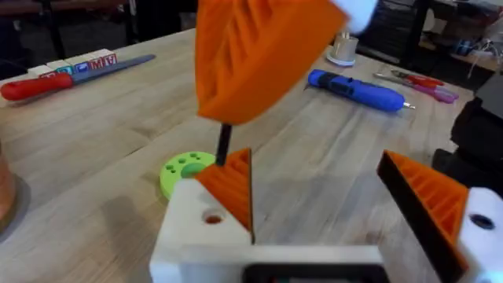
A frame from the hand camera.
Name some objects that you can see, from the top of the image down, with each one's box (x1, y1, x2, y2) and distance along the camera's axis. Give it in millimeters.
wooden cylindrical container: [327, 35, 358, 66]; 766 mm
blue electric screwdriver: [308, 69, 415, 112]; 595 mm
pink handled scissors: [374, 73, 459, 104]; 701 mm
green plastic disc: [160, 152, 215, 200]; 376 mm
white spool: [458, 188, 503, 283]; 89 mm

